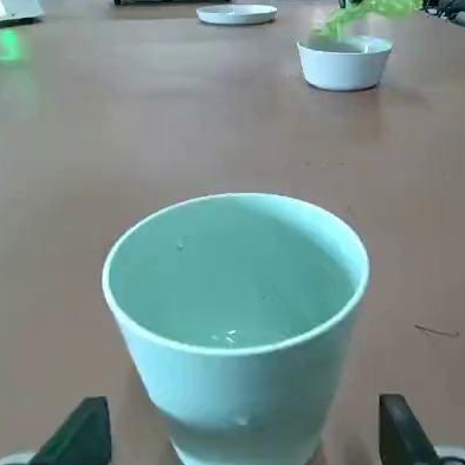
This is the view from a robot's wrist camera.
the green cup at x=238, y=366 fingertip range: 56 millimeters
